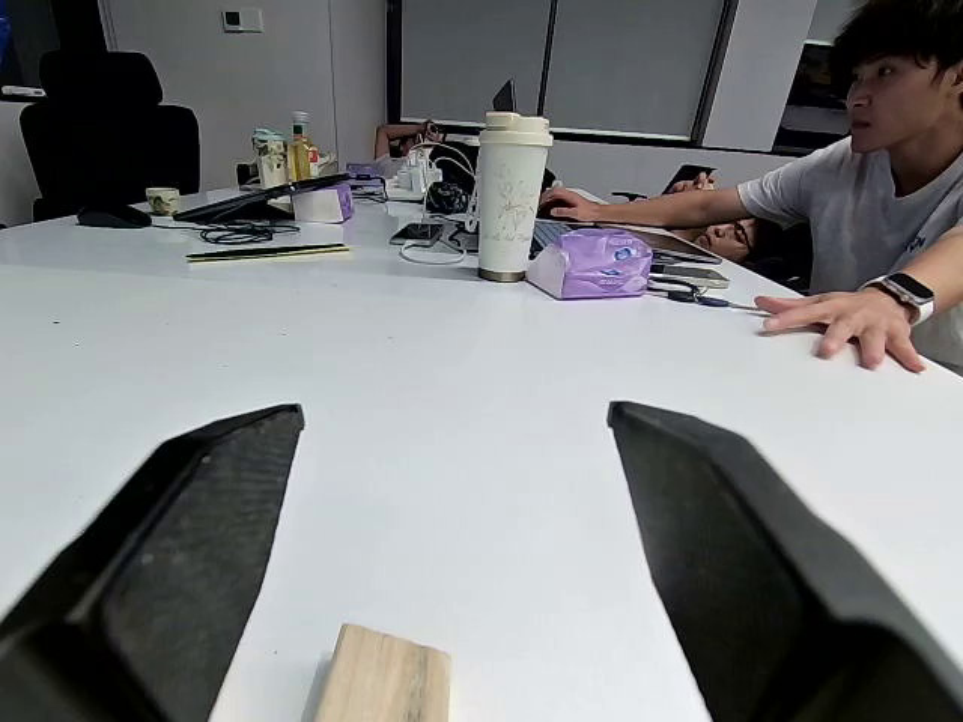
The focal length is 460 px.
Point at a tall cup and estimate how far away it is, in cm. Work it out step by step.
Location: (512, 197)
Edge pixels: (478, 196), (537, 199)
Size in the image = sqrt((537 - 478)^2 + (199 - 196)^2) = 59 px
Real size: about 7.0 cm
Distance = focal length * real size / size in the image = 460 * 7.0 / 59 = 54.6 cm
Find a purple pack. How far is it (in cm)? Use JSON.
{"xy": [595, 263], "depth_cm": 51.1}
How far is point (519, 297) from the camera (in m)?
0.529
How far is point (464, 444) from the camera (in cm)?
26.6
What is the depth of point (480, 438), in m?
0.273
